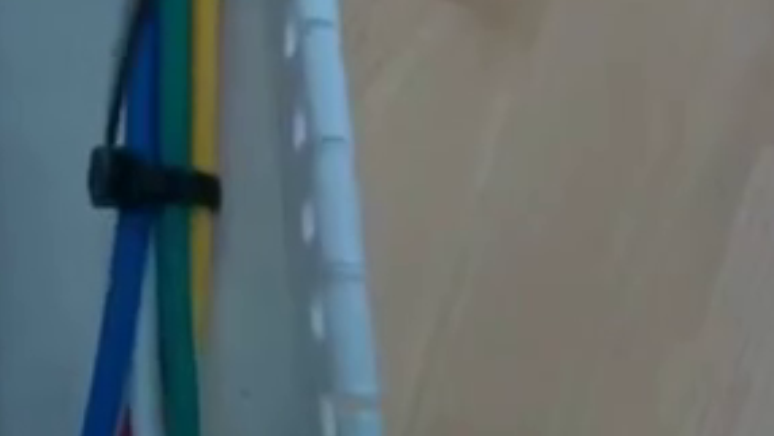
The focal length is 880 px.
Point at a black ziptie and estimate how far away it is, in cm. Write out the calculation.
Pixel: (155, 185)
Endpoints: (87, 177), (217, 177)
Apparent size = 217 − 87 = 130 px
True size ≈ 2.1 cm
Depth = focal length × true size ÷ apparent size = 880 × 2.1 ÷ 130 = 14.2 cm
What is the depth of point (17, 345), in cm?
14.1
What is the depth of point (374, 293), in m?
0.147
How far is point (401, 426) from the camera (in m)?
0.144
